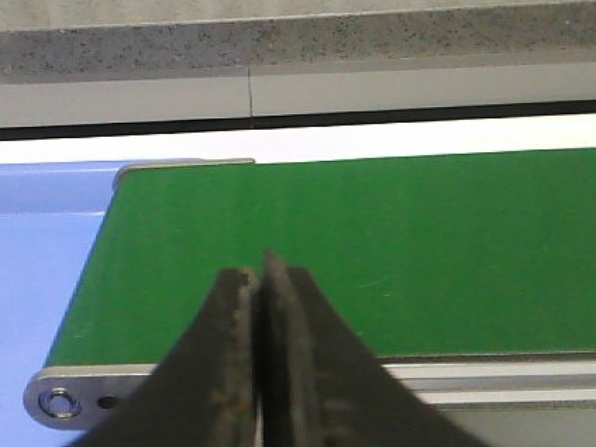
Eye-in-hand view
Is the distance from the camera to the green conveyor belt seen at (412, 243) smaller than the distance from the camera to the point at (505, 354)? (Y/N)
N
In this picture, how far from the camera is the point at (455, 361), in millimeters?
263 mm
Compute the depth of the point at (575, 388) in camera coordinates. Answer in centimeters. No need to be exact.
27 cm
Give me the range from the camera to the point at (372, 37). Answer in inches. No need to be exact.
21 in
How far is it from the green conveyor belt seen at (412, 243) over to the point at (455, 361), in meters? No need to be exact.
0.07 m
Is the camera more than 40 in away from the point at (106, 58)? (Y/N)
N
